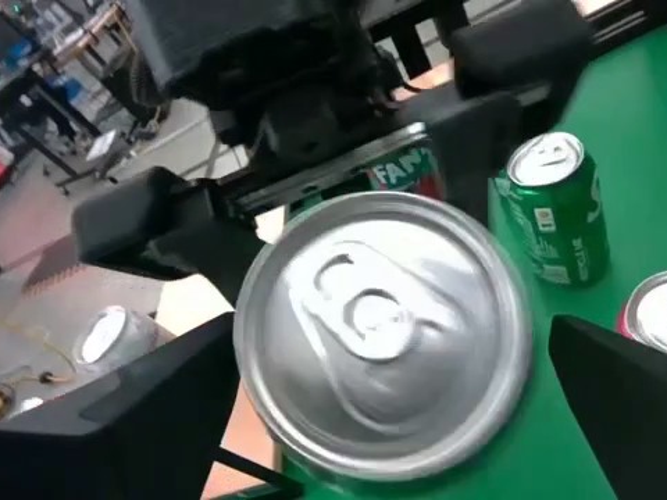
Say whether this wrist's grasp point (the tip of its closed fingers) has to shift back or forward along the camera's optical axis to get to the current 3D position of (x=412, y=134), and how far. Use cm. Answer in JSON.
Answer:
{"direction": "forward", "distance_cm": 4.5}

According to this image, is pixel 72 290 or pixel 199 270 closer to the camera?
pixel 199 270

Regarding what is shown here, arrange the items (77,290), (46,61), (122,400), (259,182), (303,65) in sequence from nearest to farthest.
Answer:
1. (122,400)
2. (303,65)
3. (259,182)
4. (77,290)
5. (46,61)

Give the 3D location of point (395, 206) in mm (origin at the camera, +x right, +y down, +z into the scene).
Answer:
(13, -9, 92)

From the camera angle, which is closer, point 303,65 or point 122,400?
point 122,400

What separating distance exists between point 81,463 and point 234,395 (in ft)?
0.150

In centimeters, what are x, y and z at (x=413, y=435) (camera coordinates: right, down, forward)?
(1.4, 3.2, 7.8)

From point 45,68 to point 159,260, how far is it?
4419mm

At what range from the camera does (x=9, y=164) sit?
503.3 centimetres

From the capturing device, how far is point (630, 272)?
0.360 m

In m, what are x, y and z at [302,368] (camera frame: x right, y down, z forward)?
(-0.006, 0.022, 0.085)

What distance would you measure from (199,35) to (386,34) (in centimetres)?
84.3

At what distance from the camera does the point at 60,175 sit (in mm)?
4563

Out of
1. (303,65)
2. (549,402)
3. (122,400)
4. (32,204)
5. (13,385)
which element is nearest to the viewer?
(122,400)

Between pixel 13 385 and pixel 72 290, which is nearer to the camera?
pixel 13 385

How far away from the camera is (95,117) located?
4530 mm

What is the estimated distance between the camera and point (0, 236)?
4.290 meters

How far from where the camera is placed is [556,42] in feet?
0.430

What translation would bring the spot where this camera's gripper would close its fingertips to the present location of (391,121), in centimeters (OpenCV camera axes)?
(0.4, -6.5, 4.8)

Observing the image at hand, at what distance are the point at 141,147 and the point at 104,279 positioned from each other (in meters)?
1.680

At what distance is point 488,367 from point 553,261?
0.314 metres

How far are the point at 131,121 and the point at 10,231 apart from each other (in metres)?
1.491

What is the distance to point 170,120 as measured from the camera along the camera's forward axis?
4151 millimetres

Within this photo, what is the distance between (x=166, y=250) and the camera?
0.515 feet

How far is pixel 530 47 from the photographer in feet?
0.435

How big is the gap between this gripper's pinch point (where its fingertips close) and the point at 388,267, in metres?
0.029

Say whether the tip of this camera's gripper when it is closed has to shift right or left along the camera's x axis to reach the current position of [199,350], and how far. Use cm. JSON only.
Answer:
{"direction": "left", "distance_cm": 4.1}
